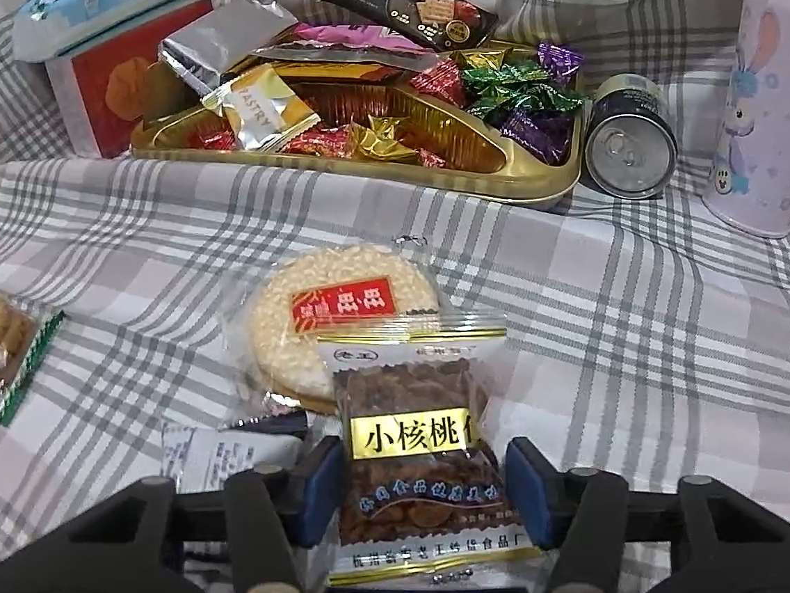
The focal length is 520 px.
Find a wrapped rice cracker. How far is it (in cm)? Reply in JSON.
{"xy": [339, 311], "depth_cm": 19.3}
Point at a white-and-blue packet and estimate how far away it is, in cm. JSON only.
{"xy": [221, 454], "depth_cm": 14.5}
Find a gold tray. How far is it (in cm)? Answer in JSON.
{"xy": [527, 182], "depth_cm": 25.0}
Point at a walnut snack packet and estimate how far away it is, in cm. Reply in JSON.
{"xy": [423, 457], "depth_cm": 13.7}
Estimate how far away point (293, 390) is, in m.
0.179
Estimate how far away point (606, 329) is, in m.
0.214
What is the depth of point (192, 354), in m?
0.202
